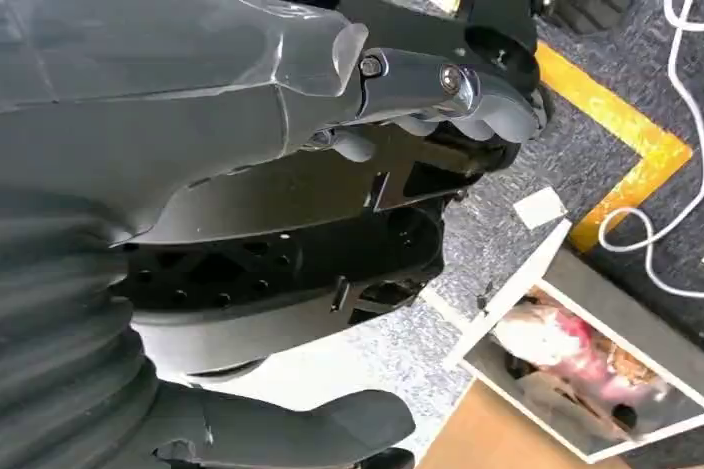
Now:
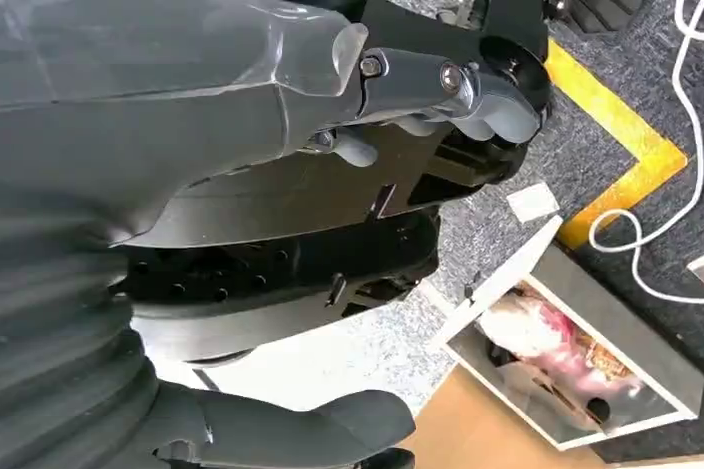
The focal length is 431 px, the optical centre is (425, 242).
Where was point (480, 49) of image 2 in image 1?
[466, 39]
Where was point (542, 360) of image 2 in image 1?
[562, 368]
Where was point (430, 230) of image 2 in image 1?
[433, 232]
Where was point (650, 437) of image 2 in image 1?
[682, 443]
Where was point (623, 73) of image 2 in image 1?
[619, 71]
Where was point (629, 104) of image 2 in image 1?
[627, 101]
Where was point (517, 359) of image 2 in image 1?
[536, 369]
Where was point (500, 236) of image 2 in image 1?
[510, 245]
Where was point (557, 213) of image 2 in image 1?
[565, 217]
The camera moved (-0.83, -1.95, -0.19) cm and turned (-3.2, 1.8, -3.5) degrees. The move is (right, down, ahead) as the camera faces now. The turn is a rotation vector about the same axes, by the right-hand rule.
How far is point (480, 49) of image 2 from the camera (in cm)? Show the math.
In image 1: (466, 39)
Lens distortion: small
Corrected for the turn = (466, 39) rotated by (3.2, -1.8, 3.5) degrees = (467, 12)
Disparity in y = 12 - 49 = -37 px
Pixels from centre = 12 - 242 = -230 px
Depth = (focal length * move down - pixels from centre * move ahead) / disparity = (431 * (-1.95) - (-230) * (-0.19)) / (-37) = (-840.45 - 43.7) / (-37) = -884.15 / (-37) = 23.9 cm
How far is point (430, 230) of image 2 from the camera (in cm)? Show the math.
In image 1: (433, 232)
Lens distortion: small
Corrected for the turn = (433, 232) rotated by (3.2, -1.8, 3.5) degrees = (421, 208)
Disparity in y = 208 - 230 = -22 px
Pixels from centre = 208 - 242 = -34 px
Depth = (focal length * move down - pixels from centre * move ahead) / disparity = (431 * (-1.95) - (-34) * (-0.19)) / (-22) = (-840.45 - 6.46) / (-22) = -846.91 / (-22) = 38.5 cm
